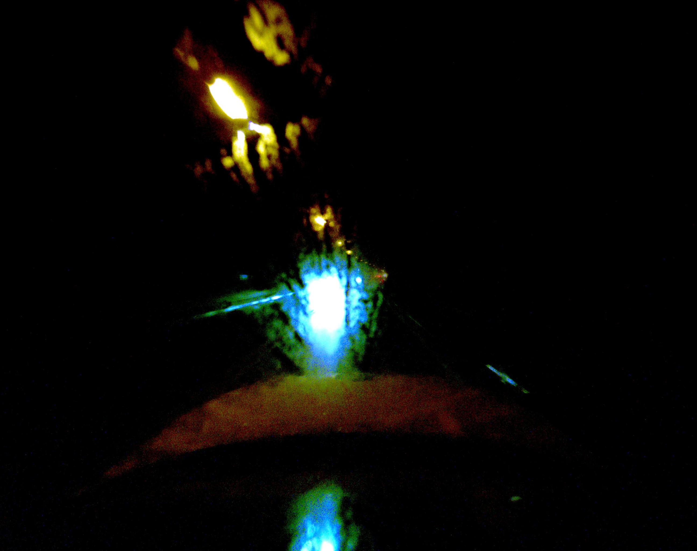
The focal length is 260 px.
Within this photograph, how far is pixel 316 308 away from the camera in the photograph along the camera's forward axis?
1228 centimetres

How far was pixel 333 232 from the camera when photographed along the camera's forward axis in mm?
21026

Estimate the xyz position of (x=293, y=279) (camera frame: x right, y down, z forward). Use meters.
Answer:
(-6.17, 0.54, 26.71)

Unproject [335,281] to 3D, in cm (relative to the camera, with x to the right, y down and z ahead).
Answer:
(-170, 76, 2534)

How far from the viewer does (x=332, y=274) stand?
25.3 metres

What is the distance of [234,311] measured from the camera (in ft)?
37.4

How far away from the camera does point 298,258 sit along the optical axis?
1119 inches

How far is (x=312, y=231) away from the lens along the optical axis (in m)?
20.6

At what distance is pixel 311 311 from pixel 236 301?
5611mm

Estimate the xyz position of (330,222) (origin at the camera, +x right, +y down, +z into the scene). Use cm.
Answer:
(-151, -335, 1725)

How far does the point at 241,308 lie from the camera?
12272mm

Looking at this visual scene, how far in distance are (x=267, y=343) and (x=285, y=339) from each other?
2.03 feet

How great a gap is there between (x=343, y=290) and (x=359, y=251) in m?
15.2

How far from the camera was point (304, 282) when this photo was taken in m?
30.5

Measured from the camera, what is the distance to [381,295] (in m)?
20.3

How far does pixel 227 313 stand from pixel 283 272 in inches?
522
